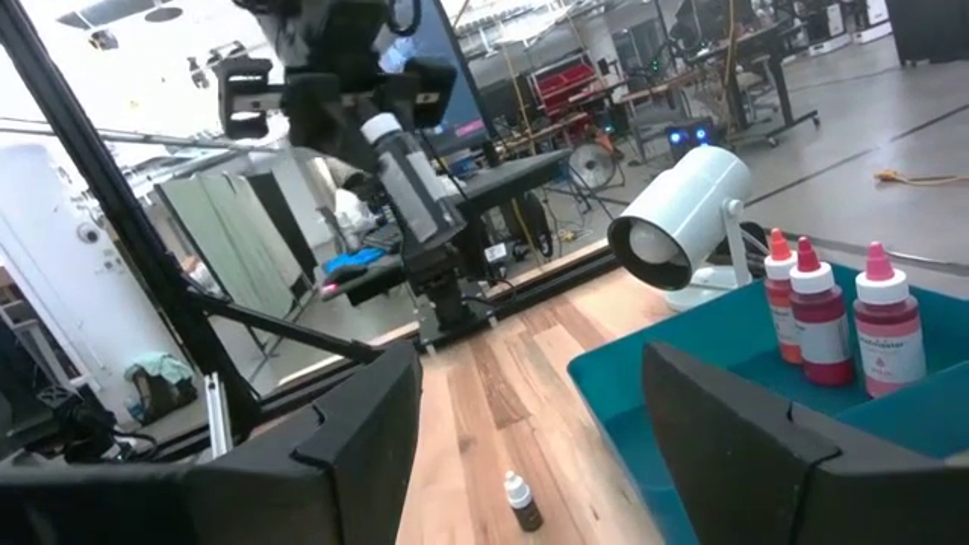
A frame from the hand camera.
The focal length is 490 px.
If the gripper swept sideways toward the white ribbed cap near (382,123), which of its sides, left or right, would the gripper reach last, as seen from the camera? Answer: left
If the white cylinder near (668,232) were moved to the other side of the white ribbed cap near (382,123), which way would it travel in the picture, left or right? Answer: left
Working up from the photo's lower edge, would the white cylinder near (668,232) be met later than the white ribbed cap near (382,123)? Answer: no
Drawing a vertical divider line midway between the dark bottle near (517,486) and the white cylinder near (668,232), which side of it is the white cylinder near (668,232) on, left or right? Answer: right
